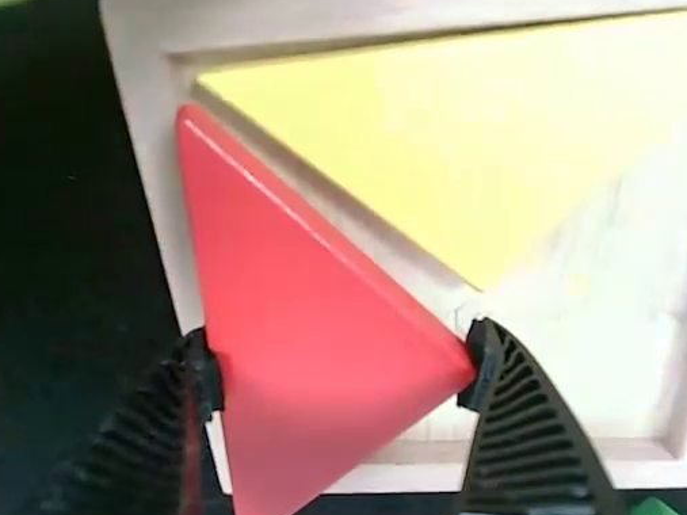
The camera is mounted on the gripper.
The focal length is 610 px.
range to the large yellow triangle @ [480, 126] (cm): 11.7
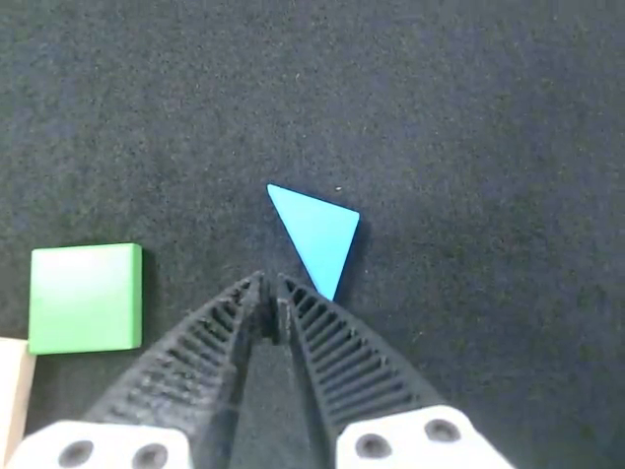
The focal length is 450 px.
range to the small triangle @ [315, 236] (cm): 15.4
